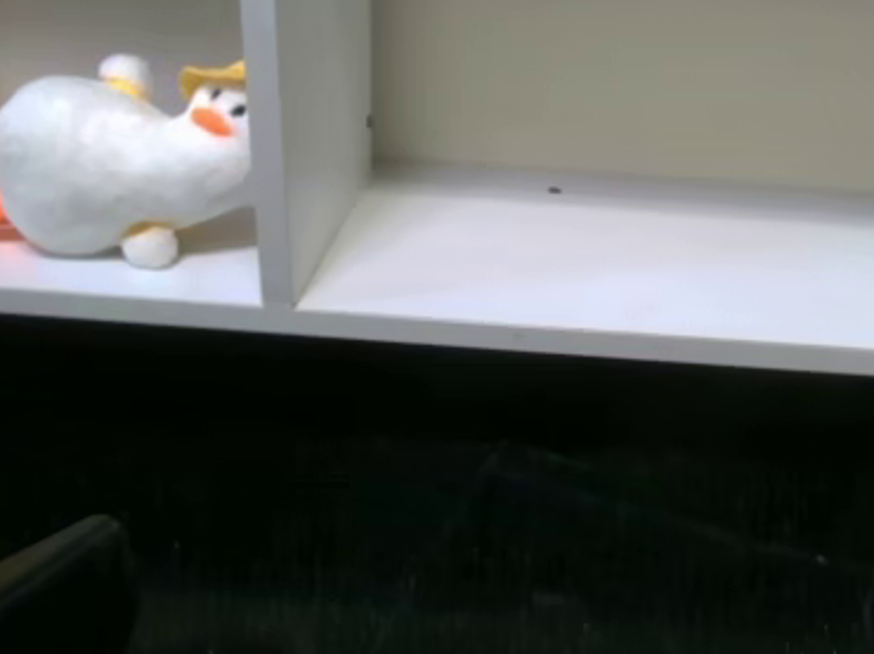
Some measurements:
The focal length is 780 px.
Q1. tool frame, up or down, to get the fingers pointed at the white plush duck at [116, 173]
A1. Down.

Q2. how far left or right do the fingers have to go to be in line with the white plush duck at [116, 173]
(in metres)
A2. Left by 0.159m.

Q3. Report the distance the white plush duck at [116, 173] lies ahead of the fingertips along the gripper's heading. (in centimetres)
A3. ~21.8cm.

